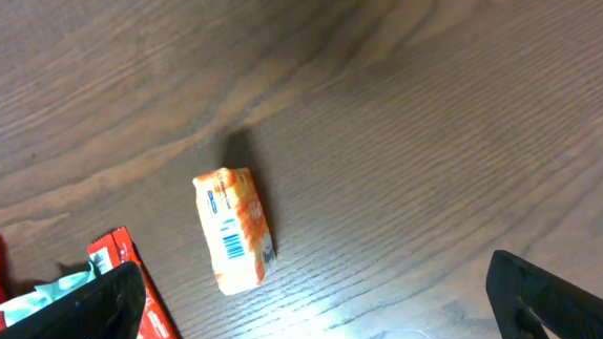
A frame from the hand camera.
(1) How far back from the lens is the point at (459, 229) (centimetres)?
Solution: 24.2 centimetres
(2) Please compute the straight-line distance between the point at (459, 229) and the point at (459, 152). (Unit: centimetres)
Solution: 5.5 centimetres
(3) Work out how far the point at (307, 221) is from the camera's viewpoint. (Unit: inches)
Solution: 10.0 inches
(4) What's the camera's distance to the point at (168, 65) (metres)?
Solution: 0.265 metres
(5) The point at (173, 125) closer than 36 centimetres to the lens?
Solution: Yes
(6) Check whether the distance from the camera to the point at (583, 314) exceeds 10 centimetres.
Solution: No
